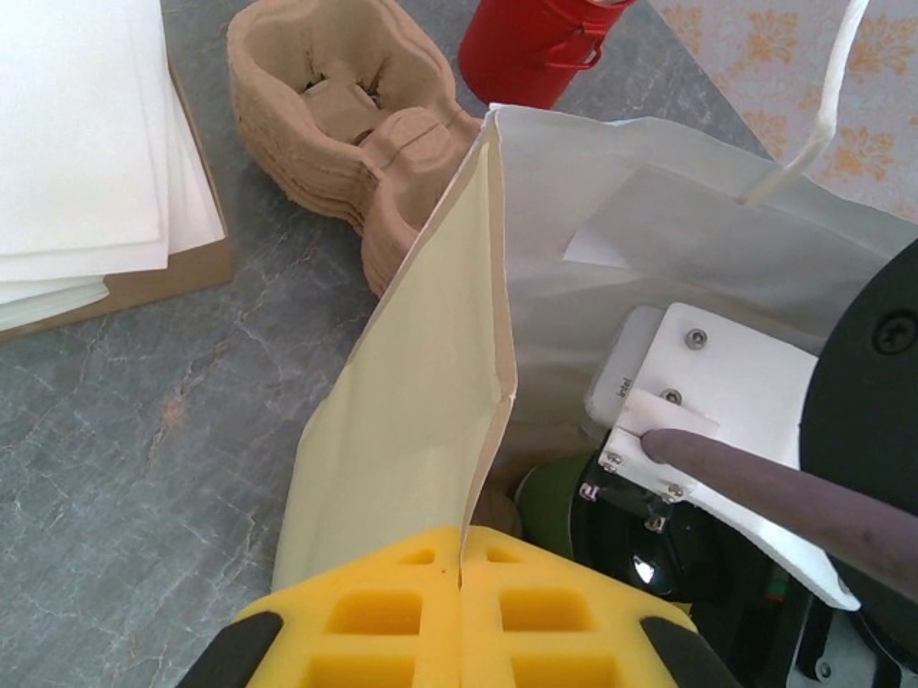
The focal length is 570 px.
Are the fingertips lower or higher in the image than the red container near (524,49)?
The fingertips are lower in the image.
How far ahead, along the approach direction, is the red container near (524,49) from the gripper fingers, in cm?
The remaining forward travel before the fingers are even with the red container is 37.4 cm.
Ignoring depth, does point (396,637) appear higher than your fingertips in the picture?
No.
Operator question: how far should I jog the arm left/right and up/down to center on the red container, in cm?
Relative to where the gripper currently aims, the red container lies 4.3 cm to the right and 8.8 cm up.
